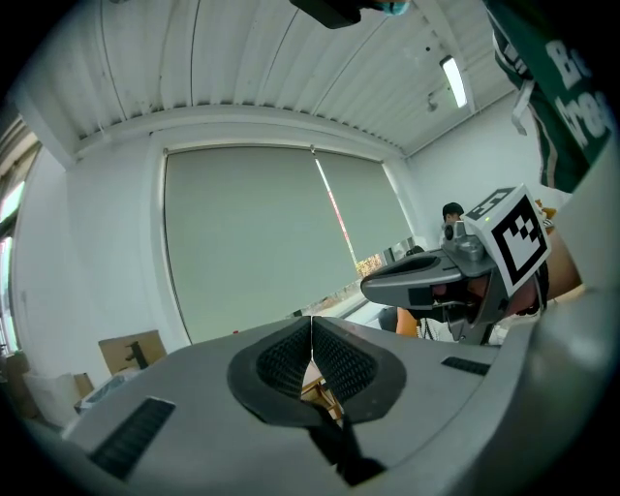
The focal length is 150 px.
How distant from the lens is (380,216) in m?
2.388

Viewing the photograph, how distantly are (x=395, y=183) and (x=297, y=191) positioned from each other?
8.294 ft

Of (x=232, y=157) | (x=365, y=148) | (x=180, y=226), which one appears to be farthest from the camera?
(x=365, y=148)

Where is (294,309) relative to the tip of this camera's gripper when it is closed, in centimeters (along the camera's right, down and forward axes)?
(-16.1, 59.7, 124.6)

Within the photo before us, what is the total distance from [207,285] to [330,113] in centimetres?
276.3

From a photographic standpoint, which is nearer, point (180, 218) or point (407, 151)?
point (180, 218)

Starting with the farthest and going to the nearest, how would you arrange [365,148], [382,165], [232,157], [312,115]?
[382,165] → [365,148] → [312,115] → [232,157]

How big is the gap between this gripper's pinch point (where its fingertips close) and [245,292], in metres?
1.304

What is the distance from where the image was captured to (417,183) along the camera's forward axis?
3403mm

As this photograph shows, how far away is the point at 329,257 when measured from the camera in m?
1.693

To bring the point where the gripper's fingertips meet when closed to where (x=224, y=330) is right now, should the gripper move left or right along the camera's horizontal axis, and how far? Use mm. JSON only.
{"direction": "left", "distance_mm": 750}

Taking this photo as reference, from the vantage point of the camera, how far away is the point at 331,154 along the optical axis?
2.218m

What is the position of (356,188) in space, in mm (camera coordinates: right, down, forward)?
(748, -908, 2264)

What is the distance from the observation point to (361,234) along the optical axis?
204.0cm

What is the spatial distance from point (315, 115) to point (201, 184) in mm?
1875

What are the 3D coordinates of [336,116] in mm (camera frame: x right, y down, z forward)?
(419, -2042, 1896)

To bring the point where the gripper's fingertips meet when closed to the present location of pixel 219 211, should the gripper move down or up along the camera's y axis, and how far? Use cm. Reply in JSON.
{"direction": "up", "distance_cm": 36.0}

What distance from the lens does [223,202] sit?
4.239 feet

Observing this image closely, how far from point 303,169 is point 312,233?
930 mm

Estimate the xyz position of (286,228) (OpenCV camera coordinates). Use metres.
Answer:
(-0.259, -0.164, 1.536)

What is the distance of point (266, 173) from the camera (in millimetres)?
1588

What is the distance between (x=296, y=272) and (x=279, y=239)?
0.381 meters

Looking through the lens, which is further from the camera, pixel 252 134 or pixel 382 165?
pixel 382 165

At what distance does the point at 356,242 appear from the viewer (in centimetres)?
194.6

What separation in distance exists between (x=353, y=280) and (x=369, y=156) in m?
2.571

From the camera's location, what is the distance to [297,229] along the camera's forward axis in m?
1.595

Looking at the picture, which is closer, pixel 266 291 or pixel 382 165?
pixel 266 291
